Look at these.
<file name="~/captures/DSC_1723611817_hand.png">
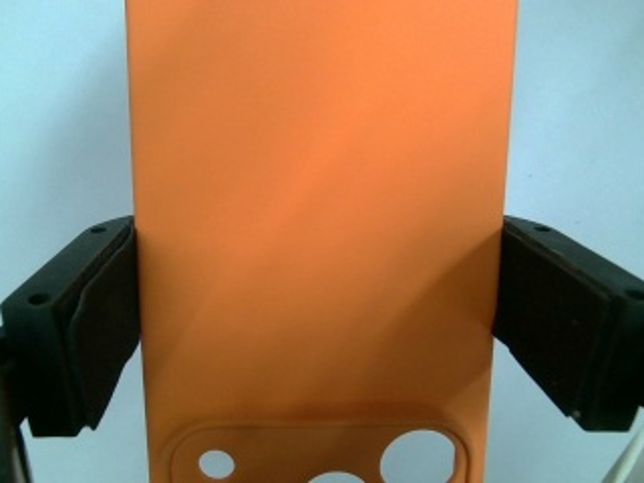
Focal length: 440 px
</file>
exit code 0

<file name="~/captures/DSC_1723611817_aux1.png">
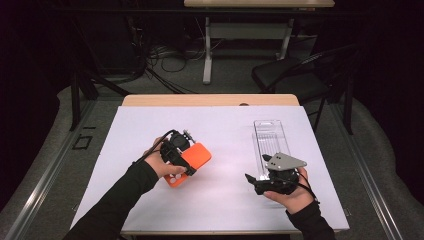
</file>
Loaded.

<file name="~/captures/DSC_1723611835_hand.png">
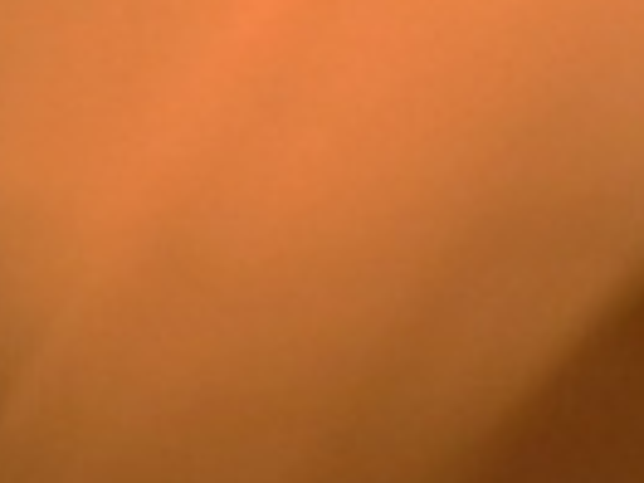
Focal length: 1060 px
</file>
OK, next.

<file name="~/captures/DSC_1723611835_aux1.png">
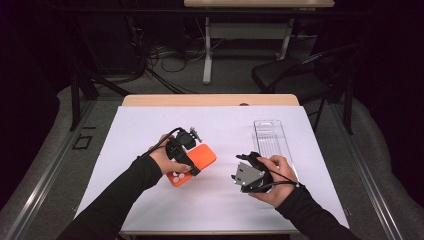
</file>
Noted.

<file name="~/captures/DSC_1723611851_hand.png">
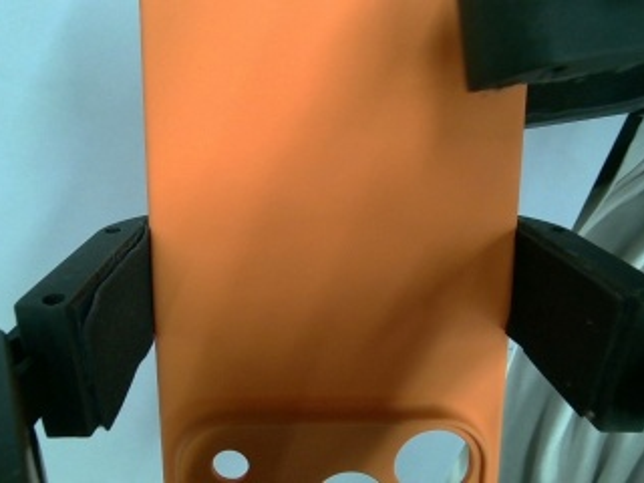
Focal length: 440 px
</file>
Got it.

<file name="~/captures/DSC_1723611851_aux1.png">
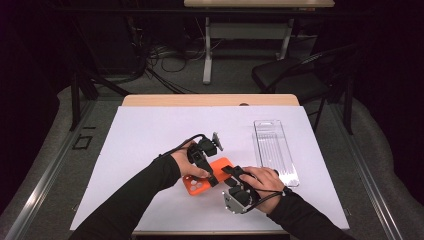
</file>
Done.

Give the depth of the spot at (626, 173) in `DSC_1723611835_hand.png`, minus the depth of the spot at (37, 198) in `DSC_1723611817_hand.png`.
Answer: -7.8 cm.
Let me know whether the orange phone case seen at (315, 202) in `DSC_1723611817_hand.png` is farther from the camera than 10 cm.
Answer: No.
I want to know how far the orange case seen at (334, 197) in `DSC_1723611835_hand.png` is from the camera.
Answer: 8.1 cm.
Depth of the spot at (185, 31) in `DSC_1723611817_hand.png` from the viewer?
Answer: 7.3 cm.
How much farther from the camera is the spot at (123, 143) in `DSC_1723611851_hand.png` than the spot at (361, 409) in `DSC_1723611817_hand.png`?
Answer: 6.1 cm.
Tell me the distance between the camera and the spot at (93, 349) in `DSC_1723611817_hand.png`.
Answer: 6.5 cm.
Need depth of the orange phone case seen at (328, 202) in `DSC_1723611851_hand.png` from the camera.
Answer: 8.0 cm.
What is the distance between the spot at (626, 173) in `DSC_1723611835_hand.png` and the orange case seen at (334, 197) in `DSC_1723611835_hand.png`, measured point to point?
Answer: 2.3 cm.
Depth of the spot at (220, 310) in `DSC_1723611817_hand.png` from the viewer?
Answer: 8.1 cm.
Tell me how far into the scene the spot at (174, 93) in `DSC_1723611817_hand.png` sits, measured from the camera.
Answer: 7.5 cm.
